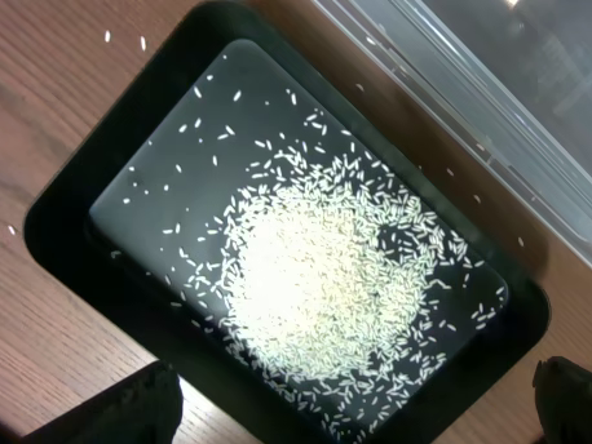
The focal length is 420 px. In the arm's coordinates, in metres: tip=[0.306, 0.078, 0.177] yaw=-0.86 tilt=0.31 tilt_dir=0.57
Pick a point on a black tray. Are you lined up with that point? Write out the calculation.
Black tray: at (65, 244)
Going straight down, the gripper lands at: (340, 243)
Error right in the picture ≈ -0.168 m
Error up in the picture ≈ 0.001 m
Picture right, in the arm's axes = (cos(yaw), sin(yaw)) = (cos(-0.86), sin(-0.86)) = (0.652, -0.758)
Picture up, in the arm's axes = (-sin(yaw), cos(yaw)) = (0.758, 0.652)
Move = error right * picture right + error up * picture up = -0.168 * (0.652, -0.758) + 0.001 * (0.758, 0.652) = (-0.109, 0.128) m
Target = tip + move = (0.306, 0.078) + (-0.109, 0.128) = (0.197, 0.206) m
Distance to move = sqrt((-0.109)^2 + 0.128^2) = 0.168 m
Lined up (within 0.02 m)? 0.168 >= 0.02, so no
